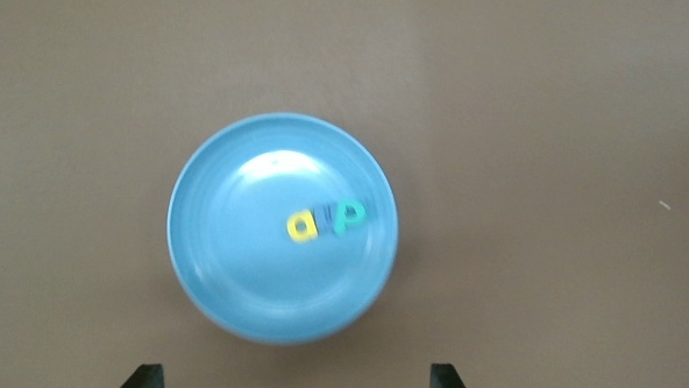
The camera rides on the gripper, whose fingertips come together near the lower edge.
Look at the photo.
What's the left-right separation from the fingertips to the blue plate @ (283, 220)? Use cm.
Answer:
My estimate is 2.9 cm left.
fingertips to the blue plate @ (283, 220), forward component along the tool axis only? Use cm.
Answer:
24.5 cm more.
